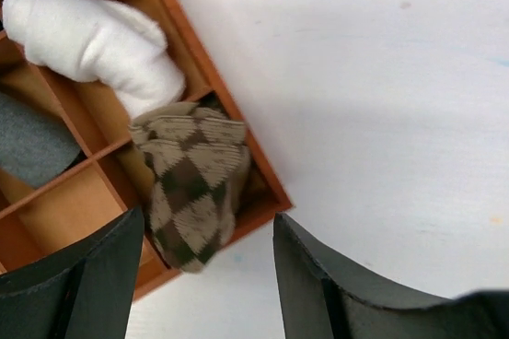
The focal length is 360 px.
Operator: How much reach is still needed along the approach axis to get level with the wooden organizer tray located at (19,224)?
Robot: roughly 5.2 centimeters
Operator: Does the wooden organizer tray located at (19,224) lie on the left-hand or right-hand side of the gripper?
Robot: left
